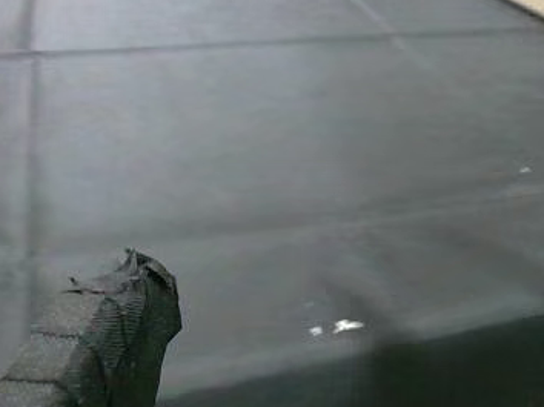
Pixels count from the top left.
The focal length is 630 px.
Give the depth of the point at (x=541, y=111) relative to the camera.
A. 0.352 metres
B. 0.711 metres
A
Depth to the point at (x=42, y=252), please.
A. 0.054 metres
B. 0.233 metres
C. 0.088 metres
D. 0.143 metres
B
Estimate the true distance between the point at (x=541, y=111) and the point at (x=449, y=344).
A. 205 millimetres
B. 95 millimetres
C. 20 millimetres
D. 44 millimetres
A
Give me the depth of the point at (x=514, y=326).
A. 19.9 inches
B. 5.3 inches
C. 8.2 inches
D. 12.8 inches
C
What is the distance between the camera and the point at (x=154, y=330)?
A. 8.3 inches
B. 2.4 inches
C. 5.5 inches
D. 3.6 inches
D
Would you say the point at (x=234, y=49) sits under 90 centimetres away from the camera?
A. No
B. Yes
B
